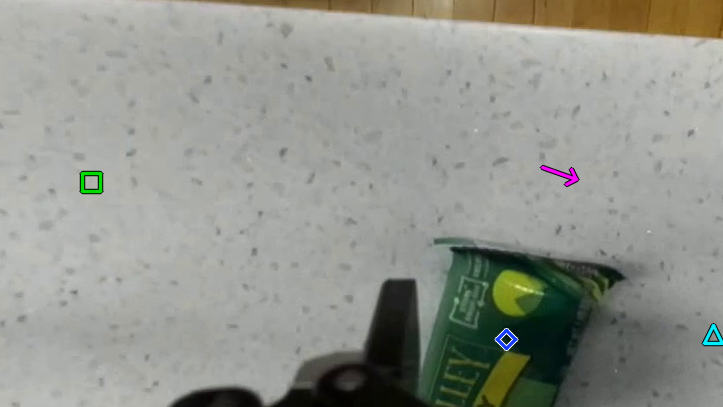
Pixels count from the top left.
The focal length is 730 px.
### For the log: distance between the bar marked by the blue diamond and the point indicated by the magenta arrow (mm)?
55mm

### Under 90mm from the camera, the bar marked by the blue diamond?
no

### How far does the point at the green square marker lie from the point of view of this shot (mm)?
220mm

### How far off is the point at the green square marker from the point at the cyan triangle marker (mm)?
198mm

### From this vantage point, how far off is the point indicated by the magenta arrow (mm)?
218mm

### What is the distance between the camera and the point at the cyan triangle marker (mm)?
228mm

